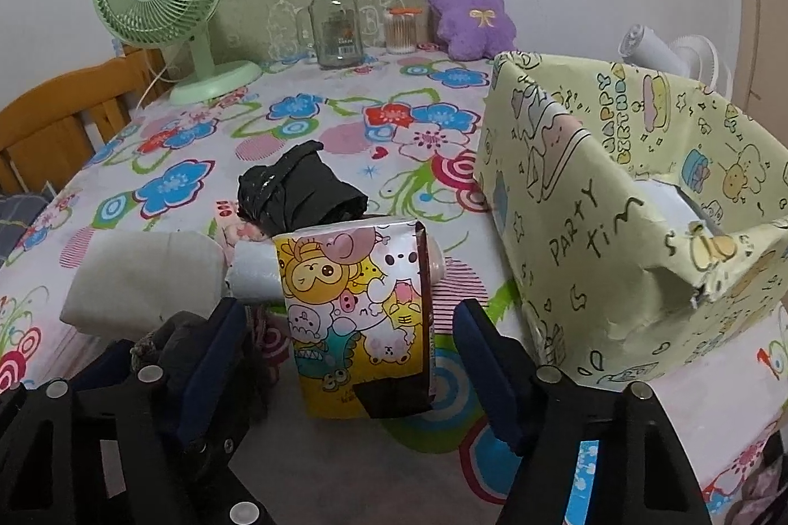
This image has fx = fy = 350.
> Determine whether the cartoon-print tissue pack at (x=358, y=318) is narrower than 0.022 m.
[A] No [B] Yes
A
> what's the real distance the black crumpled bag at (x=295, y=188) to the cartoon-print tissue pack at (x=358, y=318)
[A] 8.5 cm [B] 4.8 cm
A
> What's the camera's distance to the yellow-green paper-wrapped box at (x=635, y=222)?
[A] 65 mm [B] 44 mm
A
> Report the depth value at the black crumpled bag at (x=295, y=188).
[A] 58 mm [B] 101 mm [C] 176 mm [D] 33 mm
C
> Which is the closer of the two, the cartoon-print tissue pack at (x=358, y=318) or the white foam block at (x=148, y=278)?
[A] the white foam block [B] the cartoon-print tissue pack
B
